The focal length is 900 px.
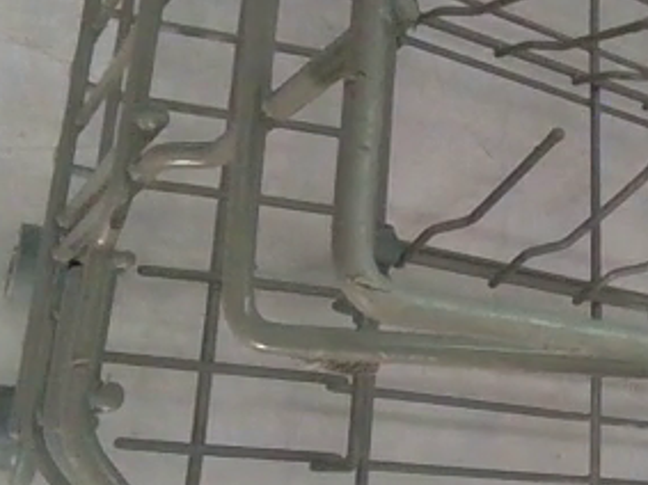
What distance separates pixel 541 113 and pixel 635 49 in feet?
0.268

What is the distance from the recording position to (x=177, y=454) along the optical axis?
1.058 ft

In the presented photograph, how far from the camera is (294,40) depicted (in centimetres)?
38.4

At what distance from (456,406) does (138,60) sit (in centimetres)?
23.9

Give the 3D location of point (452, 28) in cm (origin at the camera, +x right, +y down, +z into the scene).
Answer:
(6.0, -9.9, 41.4)

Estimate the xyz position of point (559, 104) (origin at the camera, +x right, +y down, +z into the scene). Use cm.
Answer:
(11.8, -6.9, 44.1)

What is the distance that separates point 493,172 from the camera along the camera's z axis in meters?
0.414

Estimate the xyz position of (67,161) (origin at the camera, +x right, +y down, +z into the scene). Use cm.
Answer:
(-8.7, -2.8, 32.4)

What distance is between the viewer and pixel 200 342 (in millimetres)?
336

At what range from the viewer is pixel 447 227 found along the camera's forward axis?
15.46 inches

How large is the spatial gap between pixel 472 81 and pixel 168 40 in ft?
0.470

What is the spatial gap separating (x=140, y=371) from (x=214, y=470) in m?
0.044

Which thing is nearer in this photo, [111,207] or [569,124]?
[111,207]

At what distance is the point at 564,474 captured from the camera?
0.391 metres

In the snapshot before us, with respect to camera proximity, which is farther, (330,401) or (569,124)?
(569,124)

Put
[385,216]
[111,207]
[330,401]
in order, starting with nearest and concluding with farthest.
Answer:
1. [111,207]
2. [330,401]
3. [385,216]

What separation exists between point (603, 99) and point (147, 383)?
0.274m

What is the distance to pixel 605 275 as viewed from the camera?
42.7 centimetres

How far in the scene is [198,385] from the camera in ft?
1.086

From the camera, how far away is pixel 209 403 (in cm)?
33.1

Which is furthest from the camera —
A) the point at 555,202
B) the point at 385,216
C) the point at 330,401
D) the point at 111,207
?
the point at 555,202

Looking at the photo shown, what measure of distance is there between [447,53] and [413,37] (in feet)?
0.064
